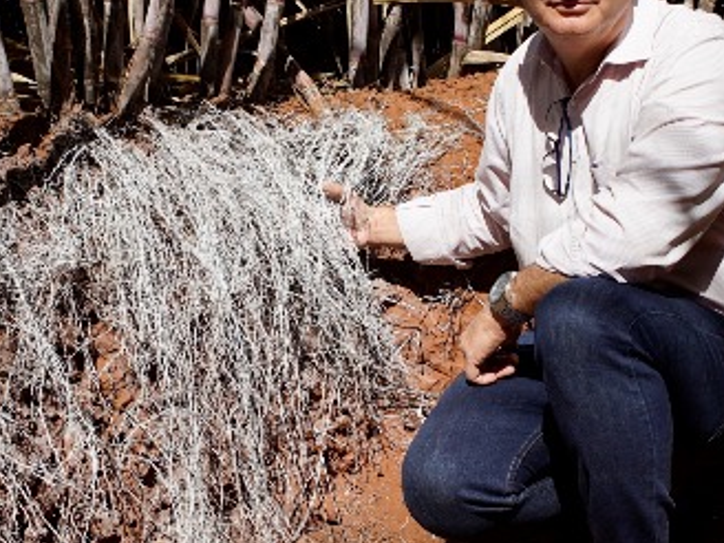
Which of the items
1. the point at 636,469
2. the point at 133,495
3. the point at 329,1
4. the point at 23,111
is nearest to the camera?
the point at 636,469

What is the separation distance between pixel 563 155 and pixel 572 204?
8cm

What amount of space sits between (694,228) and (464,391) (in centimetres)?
54

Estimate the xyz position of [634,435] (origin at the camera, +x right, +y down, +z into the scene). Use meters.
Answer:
(0.40, 0.24, 2.04)

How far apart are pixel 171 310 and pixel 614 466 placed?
0.86 m

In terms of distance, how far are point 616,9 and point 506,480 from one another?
77 centimetres

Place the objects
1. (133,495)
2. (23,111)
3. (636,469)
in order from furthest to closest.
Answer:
(23,111)
(133,495)
(636,469)

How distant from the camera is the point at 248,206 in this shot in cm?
268

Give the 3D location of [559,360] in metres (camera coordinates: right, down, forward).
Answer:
(0.29, 0.13, 2.07)

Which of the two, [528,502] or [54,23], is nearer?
[528,502]

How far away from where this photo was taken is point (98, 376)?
2441mm

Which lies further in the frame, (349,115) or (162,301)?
(349,115)

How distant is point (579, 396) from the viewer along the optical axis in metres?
2.06

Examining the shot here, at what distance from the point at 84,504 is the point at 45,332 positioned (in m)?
0.30

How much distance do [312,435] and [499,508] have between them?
0.50 metres

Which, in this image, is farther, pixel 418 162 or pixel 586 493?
pixel 418 162

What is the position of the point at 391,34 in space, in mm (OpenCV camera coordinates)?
(73, -586, 3426)

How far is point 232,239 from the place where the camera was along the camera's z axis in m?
2.61

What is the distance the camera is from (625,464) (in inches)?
80.5

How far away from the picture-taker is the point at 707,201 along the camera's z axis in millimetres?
2079

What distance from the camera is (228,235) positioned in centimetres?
261

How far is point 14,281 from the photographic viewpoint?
93.5 inches

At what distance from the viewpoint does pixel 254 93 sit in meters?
3.23
